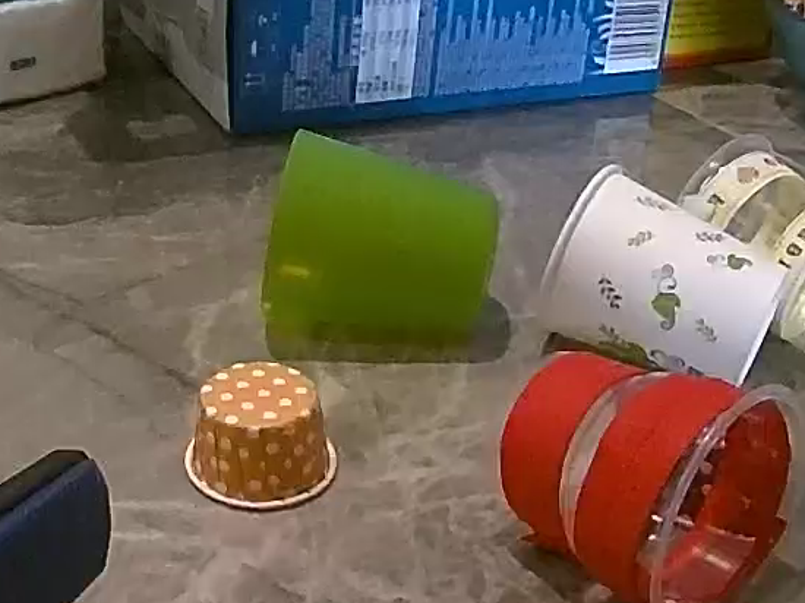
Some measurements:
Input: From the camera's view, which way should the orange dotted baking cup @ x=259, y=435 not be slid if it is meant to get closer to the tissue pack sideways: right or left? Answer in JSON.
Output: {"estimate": "right"}
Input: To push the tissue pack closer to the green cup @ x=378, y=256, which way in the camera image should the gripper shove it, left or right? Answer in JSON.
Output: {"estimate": "right"}
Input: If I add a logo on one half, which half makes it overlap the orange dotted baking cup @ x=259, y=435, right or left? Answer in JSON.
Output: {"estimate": "left"}
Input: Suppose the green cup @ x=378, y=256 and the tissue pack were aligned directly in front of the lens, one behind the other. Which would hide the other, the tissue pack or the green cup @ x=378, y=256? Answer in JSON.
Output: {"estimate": "the green cup"}
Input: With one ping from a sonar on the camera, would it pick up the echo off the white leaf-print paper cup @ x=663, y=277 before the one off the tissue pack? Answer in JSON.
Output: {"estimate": "yes"}
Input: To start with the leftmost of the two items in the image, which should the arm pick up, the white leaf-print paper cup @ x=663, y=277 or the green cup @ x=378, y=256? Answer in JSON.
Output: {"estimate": "the green cup"}
